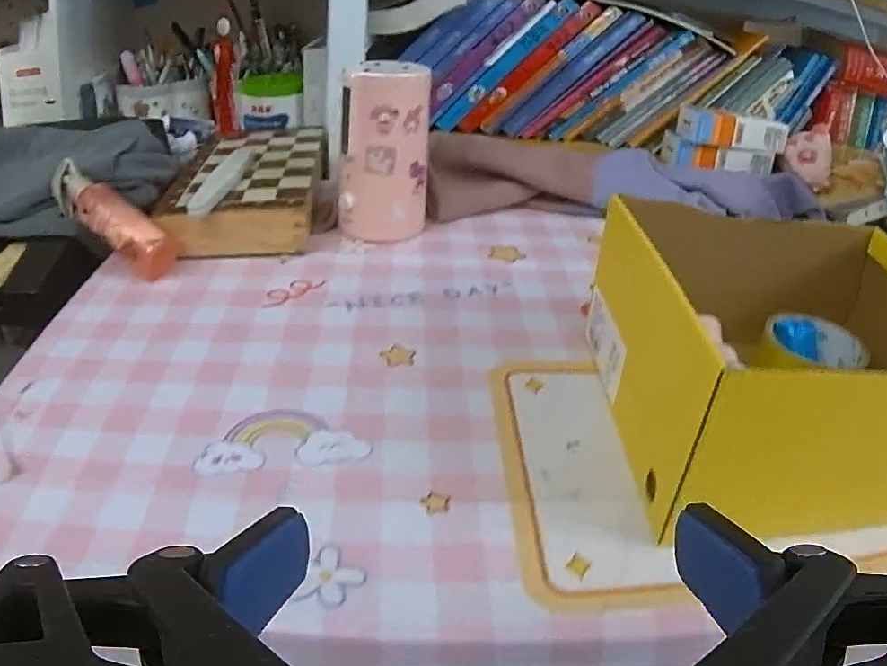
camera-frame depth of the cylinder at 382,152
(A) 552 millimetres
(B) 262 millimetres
A

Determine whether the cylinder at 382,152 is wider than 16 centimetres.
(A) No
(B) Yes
A

